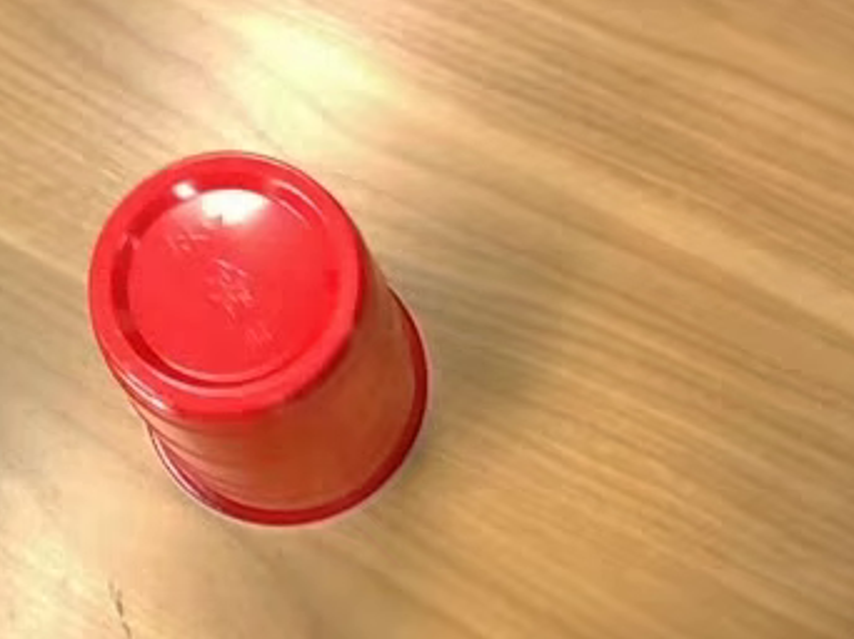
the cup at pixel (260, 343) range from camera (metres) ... 0.213
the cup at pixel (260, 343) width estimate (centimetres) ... 6.3
